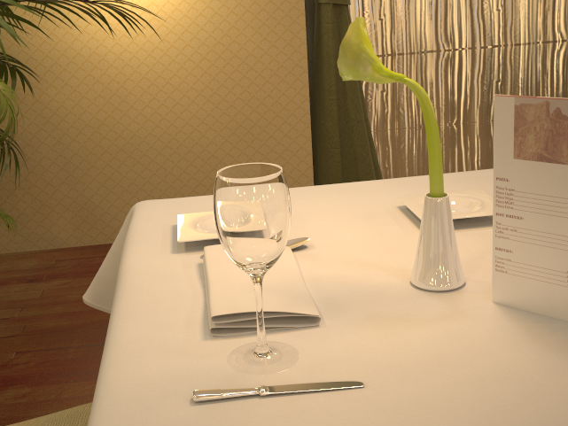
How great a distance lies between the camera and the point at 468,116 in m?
4.02

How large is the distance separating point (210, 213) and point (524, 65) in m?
2.96

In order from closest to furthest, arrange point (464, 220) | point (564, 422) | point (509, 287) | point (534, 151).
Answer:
1. point (564, 422)
2. point (534, 151)
3. point (509, 287)
4. point (464, 220)

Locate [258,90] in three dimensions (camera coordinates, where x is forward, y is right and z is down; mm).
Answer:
(3657, -121, -572)

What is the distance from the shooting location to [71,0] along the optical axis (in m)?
2.42

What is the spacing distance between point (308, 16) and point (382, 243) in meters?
2.68

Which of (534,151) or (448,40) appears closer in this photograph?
(534,151)

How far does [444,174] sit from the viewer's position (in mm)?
1687

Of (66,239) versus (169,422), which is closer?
(169,422)

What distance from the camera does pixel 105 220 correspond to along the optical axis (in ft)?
12.3

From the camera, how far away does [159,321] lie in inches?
41.2

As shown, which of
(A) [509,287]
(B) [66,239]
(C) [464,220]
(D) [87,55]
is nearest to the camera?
(A) [509,287]

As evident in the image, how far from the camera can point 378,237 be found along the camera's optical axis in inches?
52.1

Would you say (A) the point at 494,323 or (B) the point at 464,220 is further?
(B) the point at 464,220

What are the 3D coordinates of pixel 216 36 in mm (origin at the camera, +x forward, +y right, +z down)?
(3561, -308, -806)

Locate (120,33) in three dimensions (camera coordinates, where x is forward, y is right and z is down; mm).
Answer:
(3499, -741, -814)

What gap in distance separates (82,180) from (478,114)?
1.99m

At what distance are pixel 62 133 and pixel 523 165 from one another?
116 inches

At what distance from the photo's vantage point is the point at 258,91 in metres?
3.66

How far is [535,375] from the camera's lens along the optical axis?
863mm

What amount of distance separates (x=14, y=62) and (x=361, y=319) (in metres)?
2.64

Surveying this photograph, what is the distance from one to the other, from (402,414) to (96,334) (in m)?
2.15

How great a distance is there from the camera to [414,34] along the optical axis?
3.86 metres
